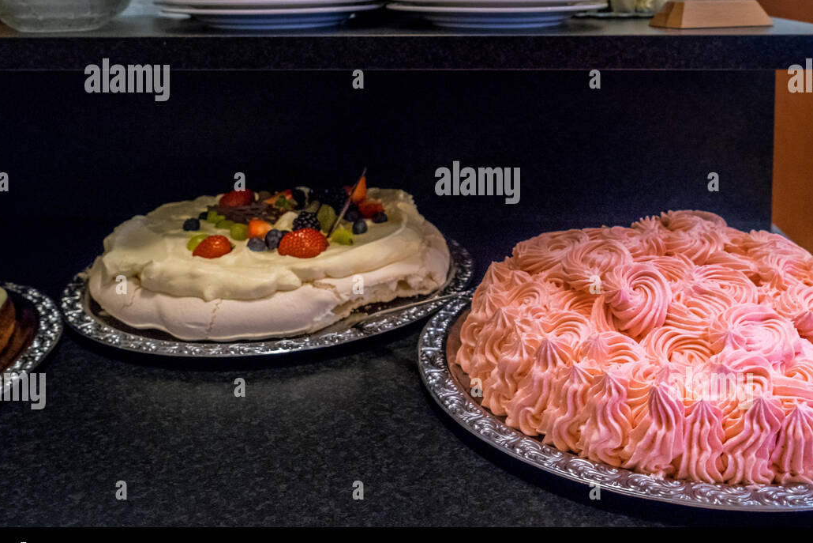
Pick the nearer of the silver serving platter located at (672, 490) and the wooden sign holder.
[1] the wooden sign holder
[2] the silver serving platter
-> 2
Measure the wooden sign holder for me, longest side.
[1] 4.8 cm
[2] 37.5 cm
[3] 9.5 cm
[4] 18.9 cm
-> 3
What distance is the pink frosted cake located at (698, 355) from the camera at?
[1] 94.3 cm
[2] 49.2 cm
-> 1
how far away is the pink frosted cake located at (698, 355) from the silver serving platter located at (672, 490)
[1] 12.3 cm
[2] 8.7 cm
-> 1
